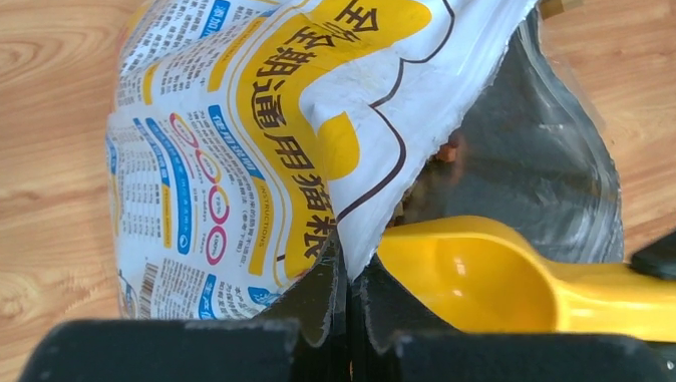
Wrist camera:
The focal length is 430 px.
Need depth of point x=87, y=183 from the camera. Around 14.9in.
Need depth of point x=390, y=148 from the camera. Around 4.8in.
Need depth of point x=69, y=40 from the camera. Around 14.2in.
